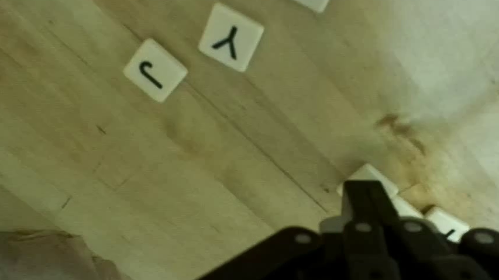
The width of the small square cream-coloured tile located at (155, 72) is 1.9 cm.
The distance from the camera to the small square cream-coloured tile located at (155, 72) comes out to 16.3 cm.
